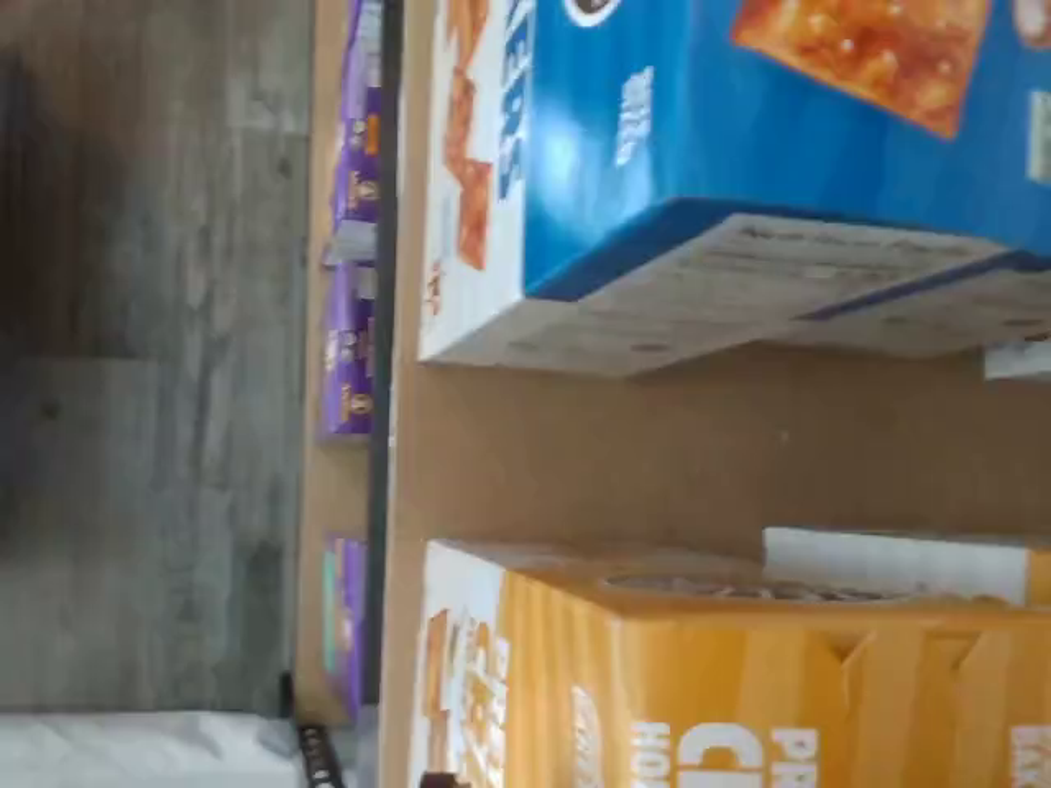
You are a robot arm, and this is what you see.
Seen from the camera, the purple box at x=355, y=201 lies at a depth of 0.787 meters.
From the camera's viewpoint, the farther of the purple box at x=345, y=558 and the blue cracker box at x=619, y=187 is the purple box.
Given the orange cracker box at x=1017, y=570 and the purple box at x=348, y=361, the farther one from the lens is the purple box.
